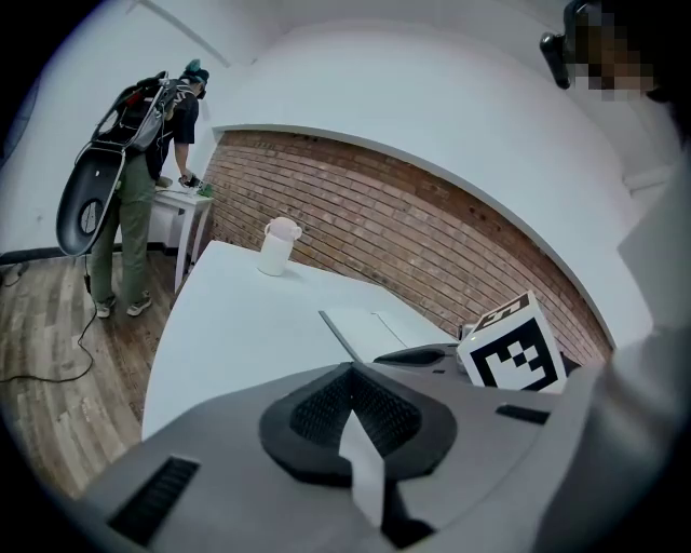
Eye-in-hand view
**Question:** Depth estimate for pixel x=274, y=362, please. Answer in meters. A rough figure will do. Answer in a sentence.
**Answer:** Its depth is about 0.17 m.

**Question:** Which has the lower depth value, pixel x=430, y=207 or pixel x=252, y=319? Answer in a sentence.
**Answer:** It looks like pixel x=252, y=319 is nearer.

**Question:** Can you tell how far pixel x=205, y=319 is from the camera, in meters? A rough figure will do. Answer in a sentence.
**Answer:** It's about 0.16 m away.

**Question:** Determine whether pixel x=347, y=410 is positioned at a distance of less than 0.06 m from the camera. Reply YES or NO.
**Answer:** NO

**Question:** Let me know the depth of pixel x=230, y=210. Answer in meters. A rough figure will do. Tell me briefly.
**Answer:** Looks like 1.15 m.

**Question:** how far apart pixel x=230, y=210 and pixel x=274, y=362
Answer in meters. A rough figure will do. Answer in a sentence.
**Answer:** They're about 1.49 m apart.

